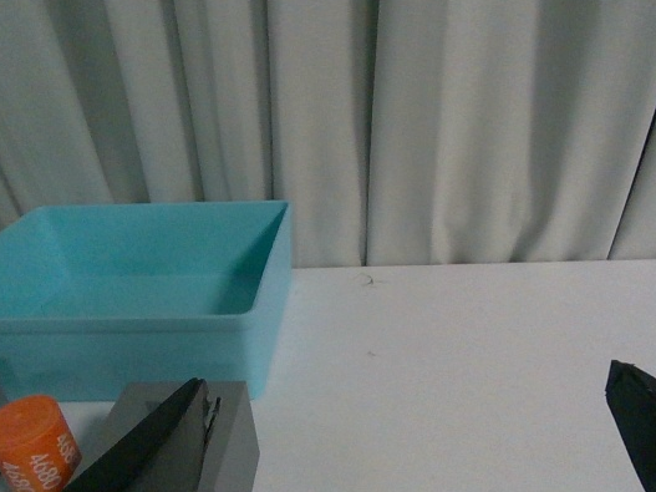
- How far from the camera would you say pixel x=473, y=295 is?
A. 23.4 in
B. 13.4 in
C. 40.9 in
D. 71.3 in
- A
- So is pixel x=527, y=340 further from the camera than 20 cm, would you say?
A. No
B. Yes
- B
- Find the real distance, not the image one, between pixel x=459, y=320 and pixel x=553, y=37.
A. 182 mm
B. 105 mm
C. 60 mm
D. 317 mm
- D
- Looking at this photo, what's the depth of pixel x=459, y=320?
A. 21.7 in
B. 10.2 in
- A
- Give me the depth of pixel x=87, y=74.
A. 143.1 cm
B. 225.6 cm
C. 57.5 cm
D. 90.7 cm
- C
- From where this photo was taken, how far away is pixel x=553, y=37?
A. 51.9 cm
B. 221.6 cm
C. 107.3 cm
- A
